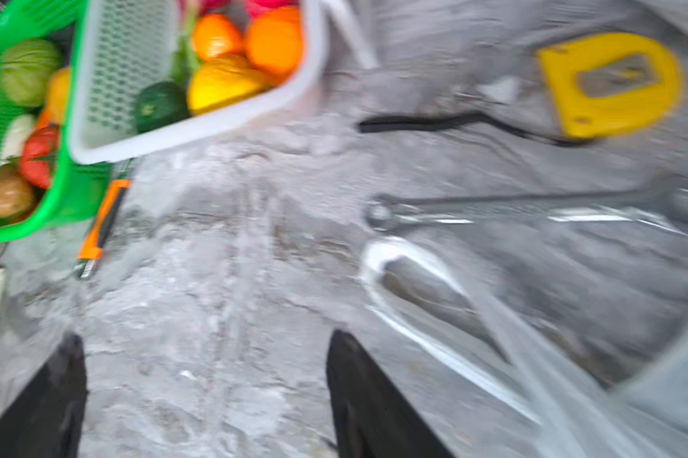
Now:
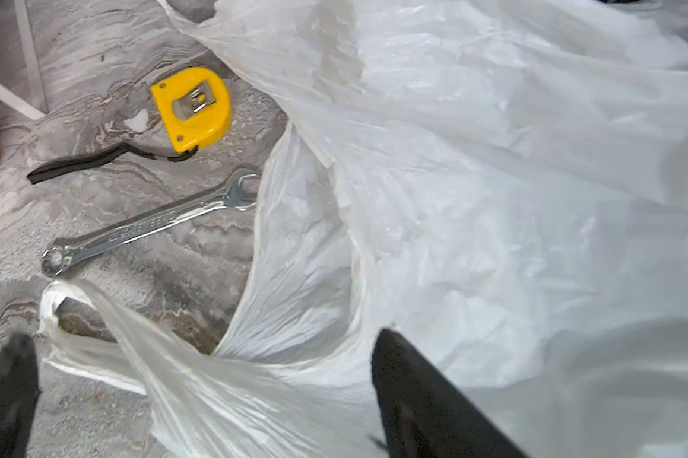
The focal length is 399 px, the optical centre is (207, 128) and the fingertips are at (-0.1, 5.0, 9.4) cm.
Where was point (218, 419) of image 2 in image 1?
out of view
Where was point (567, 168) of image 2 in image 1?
out of view
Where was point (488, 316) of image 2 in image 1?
out of view
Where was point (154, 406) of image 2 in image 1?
[527, 420]
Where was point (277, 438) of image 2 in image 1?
out of view
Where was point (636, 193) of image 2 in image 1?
out of view
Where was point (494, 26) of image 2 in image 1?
out of view
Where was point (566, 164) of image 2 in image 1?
out of view
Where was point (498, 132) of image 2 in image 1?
out of view
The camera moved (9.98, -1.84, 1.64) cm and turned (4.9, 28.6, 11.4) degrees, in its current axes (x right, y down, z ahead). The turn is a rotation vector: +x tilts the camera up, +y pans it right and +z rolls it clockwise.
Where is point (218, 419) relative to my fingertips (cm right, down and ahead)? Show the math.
In image 1: out of view, so can't triangulate
Depth: about 20.8 cm
Right of the camera: about 0.6 cm
Down from the camera: about 14.2 cm
Offset = (right, down, depth) - fingertips = (0.6, 14.2, 20.8) - (-0.1, 5.0, 9.4) = (0.7, 9.2, 11.4) cm
Between the fingers? no
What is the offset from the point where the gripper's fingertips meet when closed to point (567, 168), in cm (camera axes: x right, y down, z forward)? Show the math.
In image 1: out of view, so can't triangulate
Depth: about 17.2 cm
Right of the camera = (x - centre x) * depth / focal length = (567 - 207) * 17.2 / 399 = 15.5 cm
Down from the camera = (y - centre y) * depth / focal length = (168 - 128) * 17.2 / 399 = 1.7 cm
Offset = (right, down, depth) - fingertips = (15.5, 1.7, 17.2) - (-0.1, 5.0, 9.4) = (15.6, -3.3, 7.8) cm
Between the fingers? no
